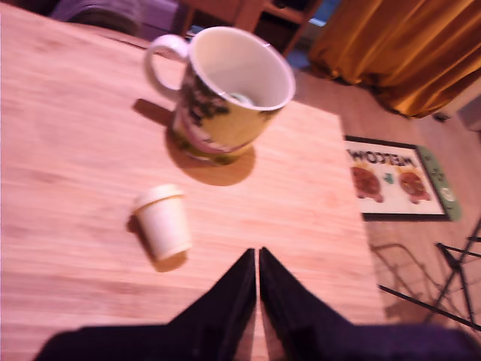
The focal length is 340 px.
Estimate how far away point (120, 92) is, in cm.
29.0
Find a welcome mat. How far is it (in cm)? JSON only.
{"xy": [391, 177], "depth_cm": 163.1}
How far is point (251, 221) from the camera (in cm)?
27.7
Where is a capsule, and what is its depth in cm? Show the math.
Location: (163, 221)
Endpoints: (142, 232), (185, 215)
Span in pixels = √((185 - 142)² + (232 - 215)²) = 46 px
Actual span ≈ 3.0 cm
Depth = focal length × actual span / span in pixels = 340 × 3.0 / 46 = 22.2 cm
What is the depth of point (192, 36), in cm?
125.8
